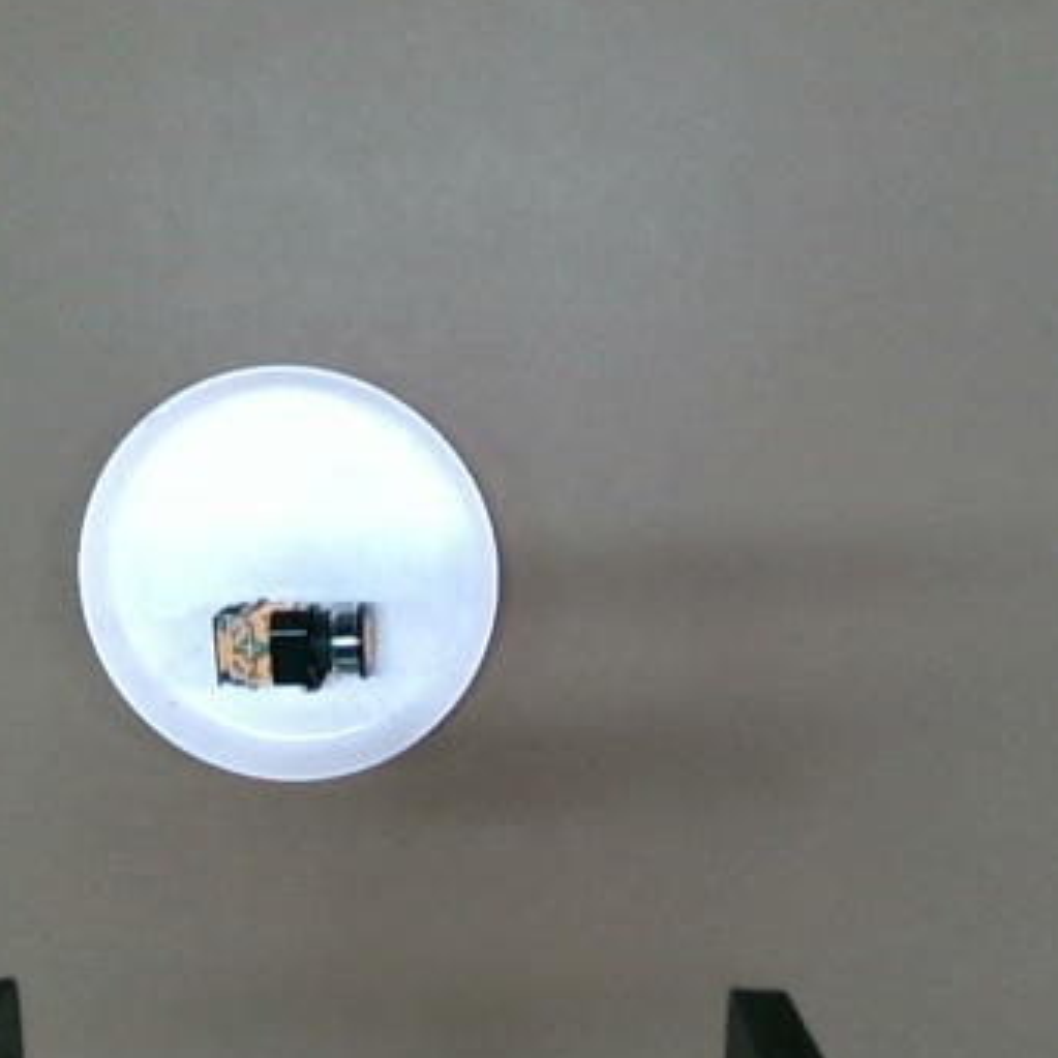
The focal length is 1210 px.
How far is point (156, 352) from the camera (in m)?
0.530
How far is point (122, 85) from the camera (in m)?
0.510
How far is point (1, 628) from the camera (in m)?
0.555
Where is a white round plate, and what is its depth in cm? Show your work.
Position in the image: (280, 482)
Opposite edges: (139, 425), (435, 721)
Size in the image = √((435 - 139)² + (721 - 425)²) = 419 px
Real size ≈ 18.5 cm
Distance = focal length × real size / size in the image = 1210 × 18.5 / 419 = 53.4 cm
